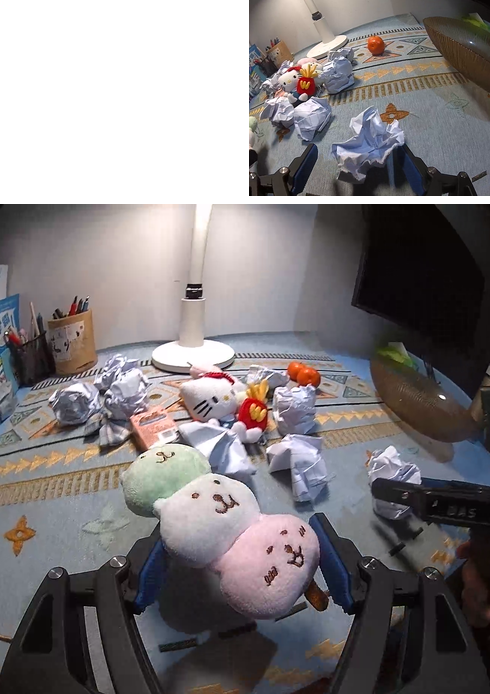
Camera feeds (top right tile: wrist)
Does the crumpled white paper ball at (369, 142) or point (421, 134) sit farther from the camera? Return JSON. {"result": "point (421, 134)"}
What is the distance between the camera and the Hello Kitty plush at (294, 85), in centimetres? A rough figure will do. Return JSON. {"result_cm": 21}
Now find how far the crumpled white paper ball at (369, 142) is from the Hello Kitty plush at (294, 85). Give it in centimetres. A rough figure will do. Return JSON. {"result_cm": 19}
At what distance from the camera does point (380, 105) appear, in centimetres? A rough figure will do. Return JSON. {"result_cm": 17}
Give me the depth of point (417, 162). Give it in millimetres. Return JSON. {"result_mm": 76}
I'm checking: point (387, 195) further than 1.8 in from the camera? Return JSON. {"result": true}
